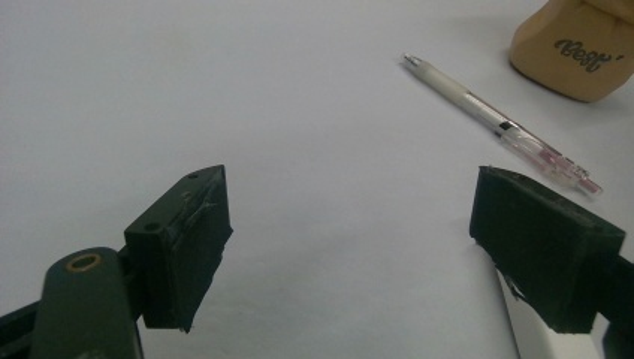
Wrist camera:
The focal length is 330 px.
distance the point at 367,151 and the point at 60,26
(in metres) 0.211 metres
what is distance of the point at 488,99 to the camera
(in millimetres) 233 millimetres
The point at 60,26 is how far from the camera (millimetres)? 207 millimetres
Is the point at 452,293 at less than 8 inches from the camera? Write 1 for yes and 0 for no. 1
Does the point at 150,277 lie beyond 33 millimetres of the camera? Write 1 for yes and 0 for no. 1
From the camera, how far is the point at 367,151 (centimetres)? 18.5 centimetres
